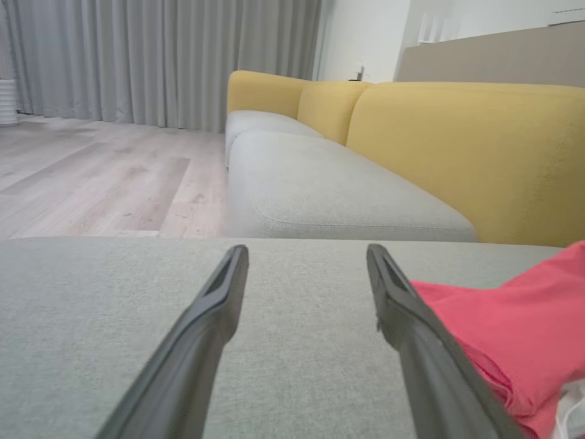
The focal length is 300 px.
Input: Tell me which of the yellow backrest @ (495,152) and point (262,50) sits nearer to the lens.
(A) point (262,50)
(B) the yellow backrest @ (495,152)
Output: B
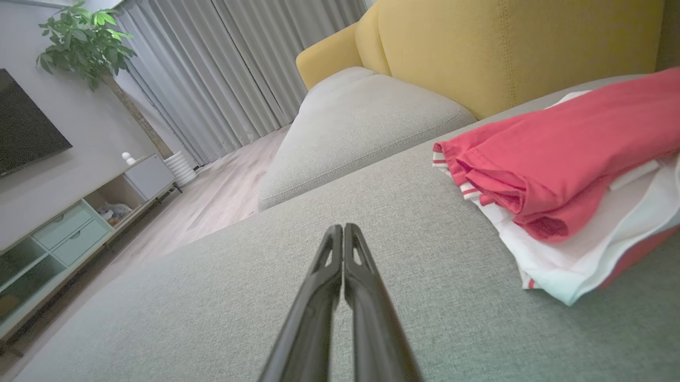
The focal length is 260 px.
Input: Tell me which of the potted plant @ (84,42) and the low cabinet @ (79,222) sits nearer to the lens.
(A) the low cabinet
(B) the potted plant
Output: A
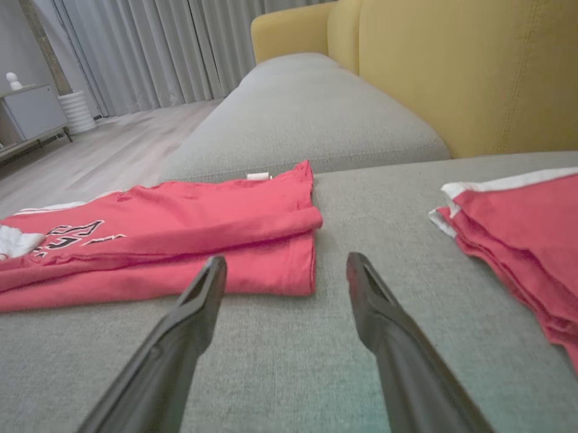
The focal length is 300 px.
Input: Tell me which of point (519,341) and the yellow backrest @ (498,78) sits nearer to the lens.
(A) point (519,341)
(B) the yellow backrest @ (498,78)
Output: A
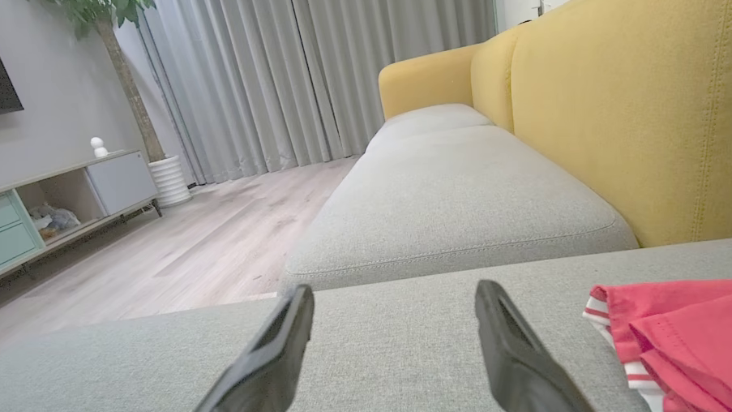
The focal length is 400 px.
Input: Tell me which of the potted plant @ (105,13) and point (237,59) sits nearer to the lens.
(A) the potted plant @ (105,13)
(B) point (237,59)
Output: A
